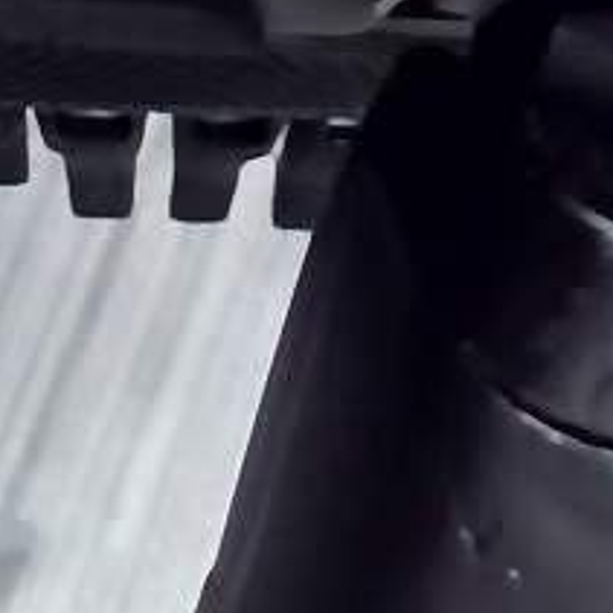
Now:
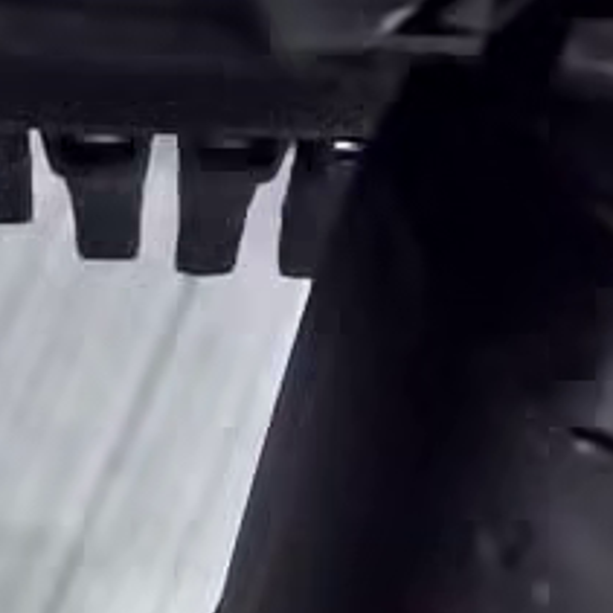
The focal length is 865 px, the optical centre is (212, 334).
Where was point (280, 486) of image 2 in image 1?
on the gripper
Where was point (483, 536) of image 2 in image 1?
on the gripper
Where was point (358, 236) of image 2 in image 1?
on the gripper
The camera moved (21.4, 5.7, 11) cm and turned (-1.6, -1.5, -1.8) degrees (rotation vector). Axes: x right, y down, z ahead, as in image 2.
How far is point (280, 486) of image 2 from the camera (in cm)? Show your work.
Same point in image 1: it moves with the camera, so can't triangulate
Depth ≈ 7.8 cm
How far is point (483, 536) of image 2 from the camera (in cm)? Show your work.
Same point in image 1: it moves with the camera, so can't triangulate
Depth ≈ 6.1 cm
